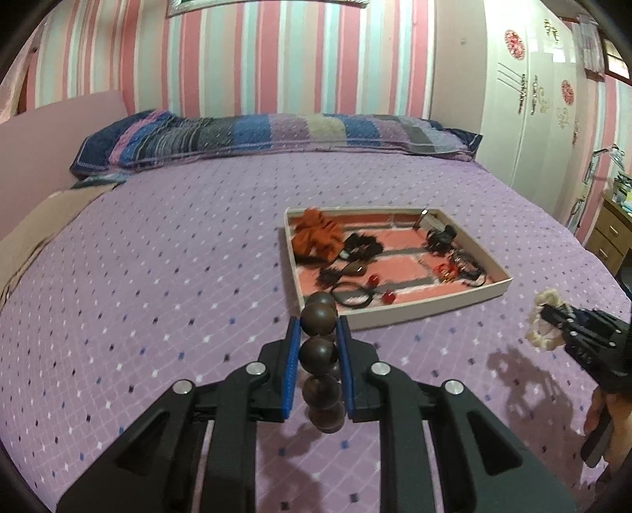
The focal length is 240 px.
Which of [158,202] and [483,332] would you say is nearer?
[483,332]

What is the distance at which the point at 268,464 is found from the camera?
5.63 inches

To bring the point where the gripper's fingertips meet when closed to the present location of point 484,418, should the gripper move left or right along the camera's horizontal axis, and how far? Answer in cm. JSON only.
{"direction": "right", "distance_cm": 4.6}

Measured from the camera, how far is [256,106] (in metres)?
1.357

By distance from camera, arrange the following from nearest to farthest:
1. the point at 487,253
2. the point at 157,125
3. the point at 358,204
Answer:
the point at 487,253 < the point at 358,204 < the point at 157,125

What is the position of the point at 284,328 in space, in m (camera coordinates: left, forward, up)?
(0.036, 0.266, -0.079)

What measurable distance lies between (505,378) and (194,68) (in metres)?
1.969

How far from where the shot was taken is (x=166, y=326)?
0.251 m

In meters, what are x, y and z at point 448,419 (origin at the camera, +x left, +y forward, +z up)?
(-0.036, 0.049, -0.044)

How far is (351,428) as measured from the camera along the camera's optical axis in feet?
0.567

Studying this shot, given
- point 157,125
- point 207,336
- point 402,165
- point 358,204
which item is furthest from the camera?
point 157,125

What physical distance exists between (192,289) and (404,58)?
6.251 feet

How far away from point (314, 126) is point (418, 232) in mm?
758

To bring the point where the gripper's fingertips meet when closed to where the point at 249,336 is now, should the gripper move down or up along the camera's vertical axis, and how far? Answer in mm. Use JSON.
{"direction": "down", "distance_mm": 51}

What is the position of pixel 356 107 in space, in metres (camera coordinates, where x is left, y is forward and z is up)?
(-0.274, 1.438, 1.048)

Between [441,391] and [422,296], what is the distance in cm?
27.4

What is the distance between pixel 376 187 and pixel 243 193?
350mm

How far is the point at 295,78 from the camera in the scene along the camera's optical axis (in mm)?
1276

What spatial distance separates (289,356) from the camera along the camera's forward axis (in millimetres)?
84

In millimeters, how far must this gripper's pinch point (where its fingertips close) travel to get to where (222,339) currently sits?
166

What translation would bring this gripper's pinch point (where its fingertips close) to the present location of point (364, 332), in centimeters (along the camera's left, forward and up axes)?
(-5.5, 13.4, -4.9)

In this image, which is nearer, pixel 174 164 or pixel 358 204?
pixel 358 204

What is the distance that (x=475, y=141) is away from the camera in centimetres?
105.1

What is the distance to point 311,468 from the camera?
0.466ft

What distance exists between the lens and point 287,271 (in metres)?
0.346

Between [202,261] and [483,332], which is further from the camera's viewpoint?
[202,261]

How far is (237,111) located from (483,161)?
1596 millimetres
